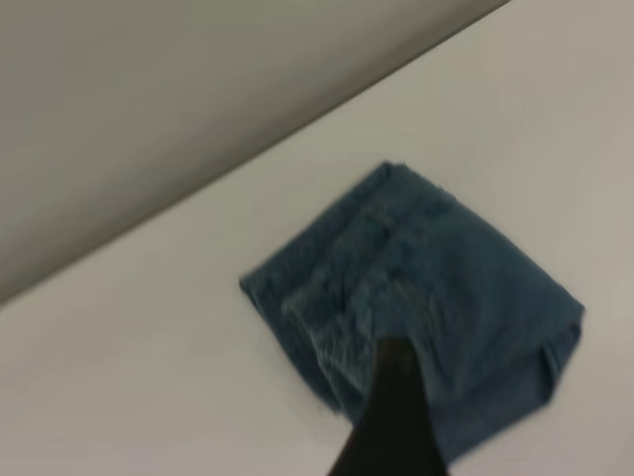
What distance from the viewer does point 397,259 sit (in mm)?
647

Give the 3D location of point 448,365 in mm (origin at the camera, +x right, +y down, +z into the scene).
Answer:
(121, 117, 592)

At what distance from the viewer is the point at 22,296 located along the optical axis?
0.687 m

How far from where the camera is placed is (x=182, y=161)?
0.780 metres

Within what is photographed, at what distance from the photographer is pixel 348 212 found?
2.279ft

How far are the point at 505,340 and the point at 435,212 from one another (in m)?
0.160

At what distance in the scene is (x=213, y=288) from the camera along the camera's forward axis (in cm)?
67.2

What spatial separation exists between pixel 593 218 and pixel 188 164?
1.619 feet

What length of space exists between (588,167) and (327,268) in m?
0.325

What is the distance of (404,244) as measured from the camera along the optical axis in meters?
0.653

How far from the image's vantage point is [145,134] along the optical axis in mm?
711

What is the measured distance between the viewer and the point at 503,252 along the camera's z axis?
64.4cm

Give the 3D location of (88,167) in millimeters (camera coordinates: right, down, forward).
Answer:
(-268, -90, 698)

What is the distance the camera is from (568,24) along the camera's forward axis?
0.789m

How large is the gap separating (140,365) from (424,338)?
29.8cm

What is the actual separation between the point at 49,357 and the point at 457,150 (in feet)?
1.685

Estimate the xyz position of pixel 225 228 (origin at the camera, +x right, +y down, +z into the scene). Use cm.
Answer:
(-11.4, -2.0, 70.3)
